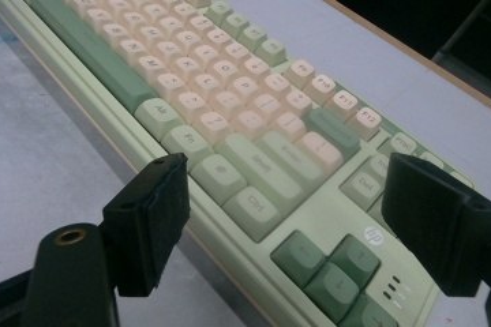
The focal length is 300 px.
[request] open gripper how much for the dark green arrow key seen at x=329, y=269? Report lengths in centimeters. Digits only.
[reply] 1.7
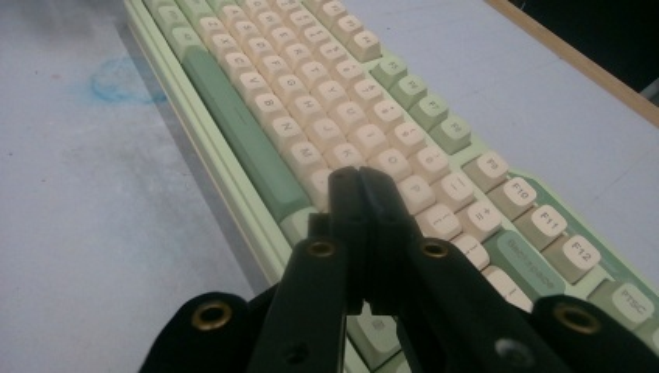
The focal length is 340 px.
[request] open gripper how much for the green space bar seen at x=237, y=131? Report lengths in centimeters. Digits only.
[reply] 1.7
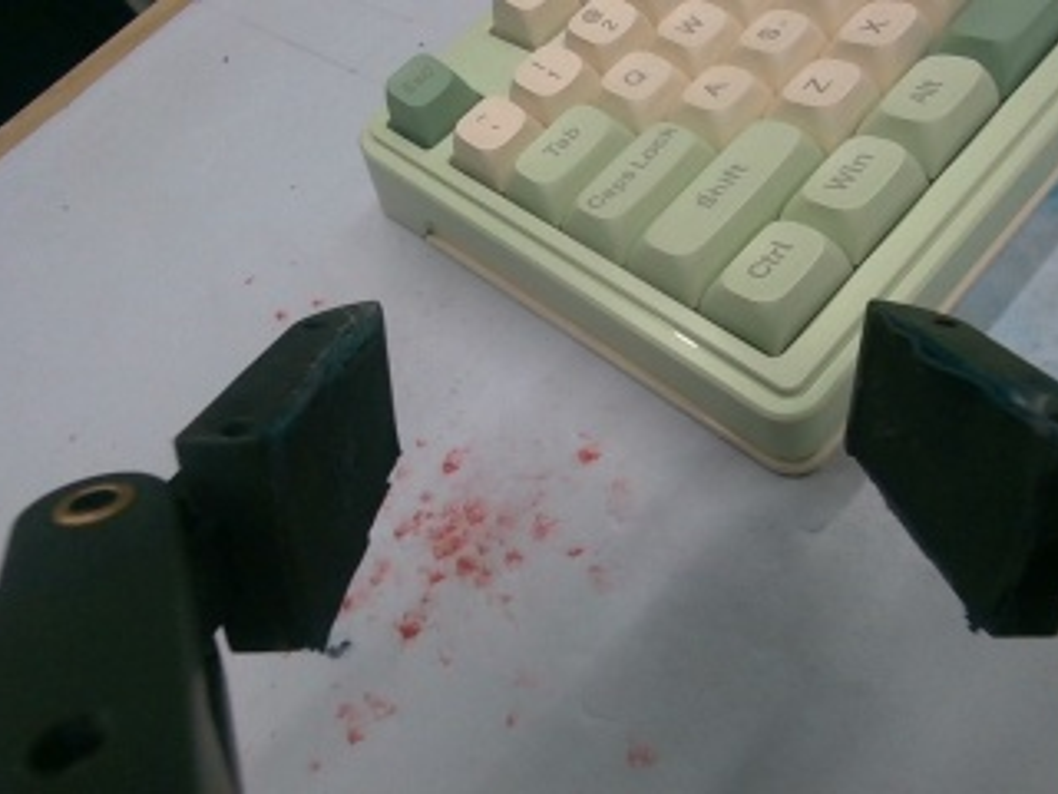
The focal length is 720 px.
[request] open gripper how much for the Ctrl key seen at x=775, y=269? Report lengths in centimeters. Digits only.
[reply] 2.3
